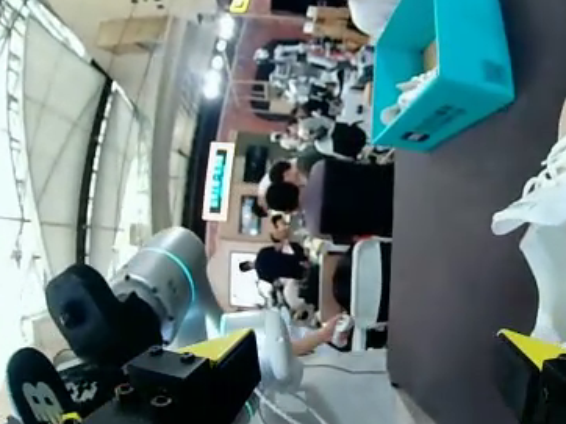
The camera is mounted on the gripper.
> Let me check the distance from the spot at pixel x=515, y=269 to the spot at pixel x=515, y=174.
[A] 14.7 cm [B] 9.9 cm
A
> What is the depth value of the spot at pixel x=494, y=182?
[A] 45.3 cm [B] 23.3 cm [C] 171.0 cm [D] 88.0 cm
A
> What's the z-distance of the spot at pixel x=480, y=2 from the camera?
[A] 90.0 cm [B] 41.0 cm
B
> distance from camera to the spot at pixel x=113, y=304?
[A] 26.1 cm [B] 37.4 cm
A
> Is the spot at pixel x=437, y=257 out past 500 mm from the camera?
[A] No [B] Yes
B
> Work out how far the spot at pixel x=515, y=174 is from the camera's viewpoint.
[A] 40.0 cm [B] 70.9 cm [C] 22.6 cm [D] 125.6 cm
A
